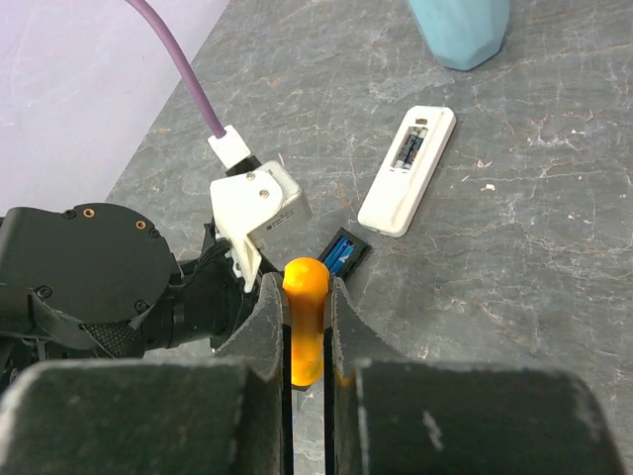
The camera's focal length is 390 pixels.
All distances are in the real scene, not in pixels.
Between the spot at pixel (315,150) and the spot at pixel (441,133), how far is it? Estimated: 152 mm.
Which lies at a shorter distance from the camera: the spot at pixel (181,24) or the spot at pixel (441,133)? I'd say the spot at pixel (441,133).
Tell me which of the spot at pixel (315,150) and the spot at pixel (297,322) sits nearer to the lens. The spot at pixel (297,322), I think.
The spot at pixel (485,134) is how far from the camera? Its depth is about 345 mm.
